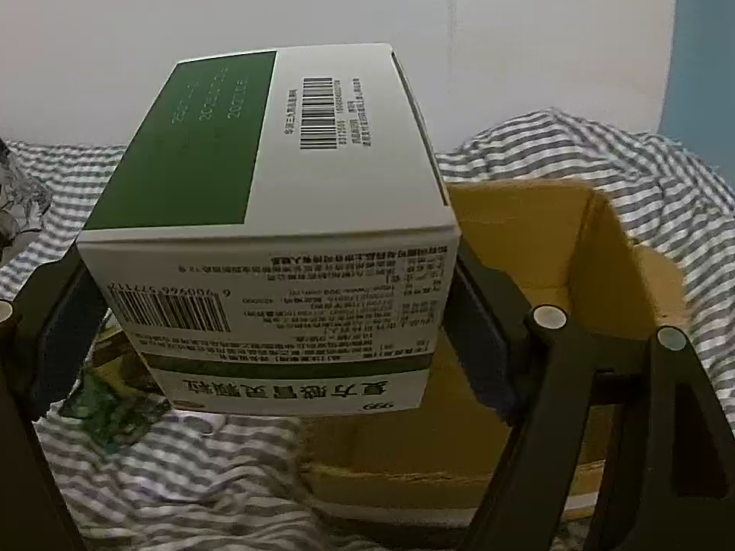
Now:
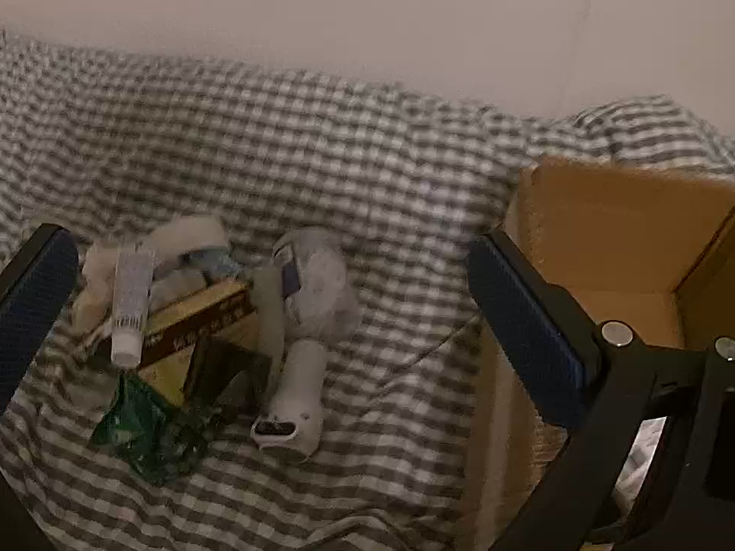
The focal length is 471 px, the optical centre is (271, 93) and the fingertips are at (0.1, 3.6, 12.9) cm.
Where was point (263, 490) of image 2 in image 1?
[184, 453]
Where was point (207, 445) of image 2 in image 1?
[149, 425]
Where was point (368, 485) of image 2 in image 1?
[259, 447]
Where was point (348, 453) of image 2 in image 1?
[247, 425]
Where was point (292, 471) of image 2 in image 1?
[207, 440]
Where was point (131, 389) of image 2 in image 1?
[90, 381]
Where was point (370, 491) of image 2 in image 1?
[259, 451]
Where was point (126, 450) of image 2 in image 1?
[86, 424]
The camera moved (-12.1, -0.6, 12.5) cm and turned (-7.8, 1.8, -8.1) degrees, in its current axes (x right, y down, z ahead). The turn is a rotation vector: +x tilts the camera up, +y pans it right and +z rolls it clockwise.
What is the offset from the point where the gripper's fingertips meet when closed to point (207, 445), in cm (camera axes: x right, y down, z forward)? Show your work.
In image 1: (149, 425)
Lens distortion: large, but it mostly cancels out here
Without the rotation = (149, 425) rotated by (7.8, -1.8, 8.1) degrees = (105, 320)
Disparity in y = 320 - 445 = -125 px
Pixels from centre = 320 - 93 = 227 px
Depth = (focal length * move down - pixels from centre * move ahead) / disparity = (471 * (-0.6) - 227 * 12.5) / (-125) = (-282.6 - 2837.5) / (-125) = -3120.1 / (-125) = 25.0 cm
Right of the camera ~ -4.3 cm
Down from the camera ~ 23.7 cm
From the fingertips = (right, down, depth) - fingertips = (-4.3, 23.7, 25.0) - (0.1, 3.6, 12.9) = (-4.4, 20.1, 12.1) cm
Between the fingers? no
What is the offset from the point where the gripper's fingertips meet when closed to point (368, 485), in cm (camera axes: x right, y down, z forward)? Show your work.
In image 1: (259, 447)
Lens distortion: too large to triangulate
Depth by eye ~ 22.1 cm
Right of the camera ~ 6.3 cm
Down from the camera ~ 25.5 cm
From the fingertips = (right, down, depth) - fingertips = (6.3, 25.5, 22.1) - (0.1, 3.6, 12.9) = (6.2, 21.9, 9.2) cm
Between the fingers? no
